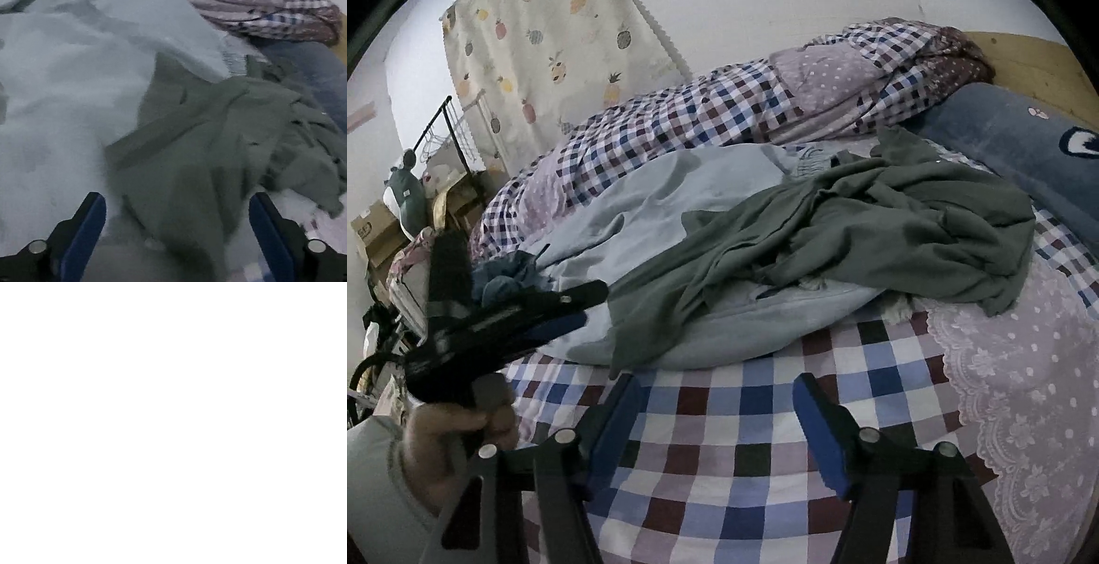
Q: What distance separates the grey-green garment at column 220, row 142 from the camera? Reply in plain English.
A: Looks like 23.1 cm.
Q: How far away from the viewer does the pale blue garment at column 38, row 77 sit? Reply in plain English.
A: Roughly 18.0 cm.
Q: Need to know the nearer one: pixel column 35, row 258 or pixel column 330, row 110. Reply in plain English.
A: It looks like pixel column 35, row 258 is nearer.
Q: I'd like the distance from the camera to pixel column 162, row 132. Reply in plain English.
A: That's 19.2 cm.
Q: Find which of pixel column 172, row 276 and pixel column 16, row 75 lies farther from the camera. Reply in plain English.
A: The more distant is pixel column 16, row 75.
